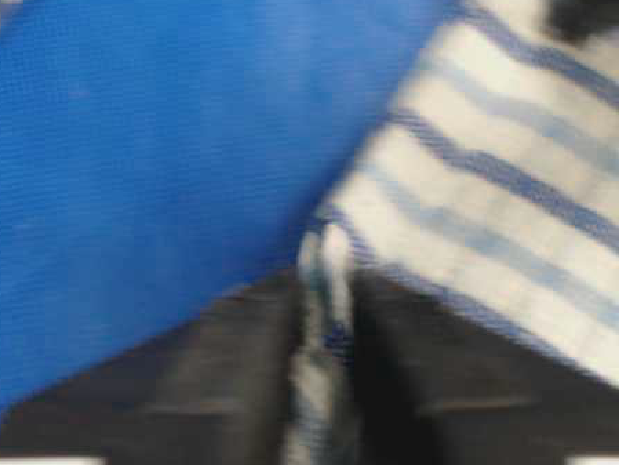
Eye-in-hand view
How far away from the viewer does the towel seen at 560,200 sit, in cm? 18.0
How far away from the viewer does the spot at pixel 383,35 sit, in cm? 17.7
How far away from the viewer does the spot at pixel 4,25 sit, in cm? 17.2
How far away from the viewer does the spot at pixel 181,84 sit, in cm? 17.1
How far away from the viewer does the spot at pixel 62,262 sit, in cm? 15.8
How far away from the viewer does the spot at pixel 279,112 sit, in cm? 17.0
